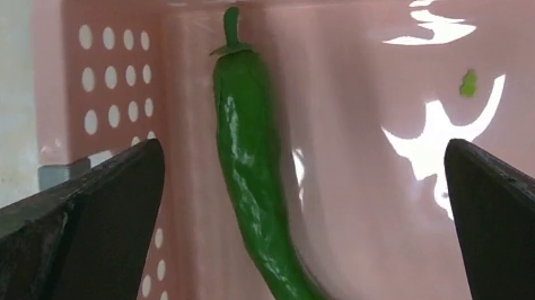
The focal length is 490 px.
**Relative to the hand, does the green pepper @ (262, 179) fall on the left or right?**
left

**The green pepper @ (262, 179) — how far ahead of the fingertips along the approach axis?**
around 0.023 metres

